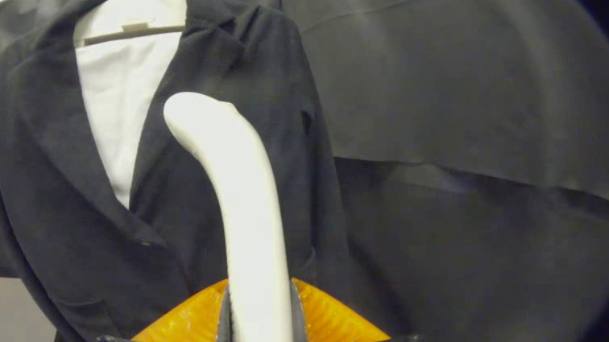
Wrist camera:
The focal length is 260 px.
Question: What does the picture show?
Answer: A long white object with a curved end is held in front of a dark jacket with a white panel at its open neck.

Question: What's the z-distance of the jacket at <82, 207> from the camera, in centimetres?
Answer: 16.6

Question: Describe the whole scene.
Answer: A dark jacket fills the left side, with a white area showing at its open neck, and plain dark material covers the right side. A smooth white object with a bent tip rises from the bottom of the view. Orange gripper fingers sit on either side of its lower end.

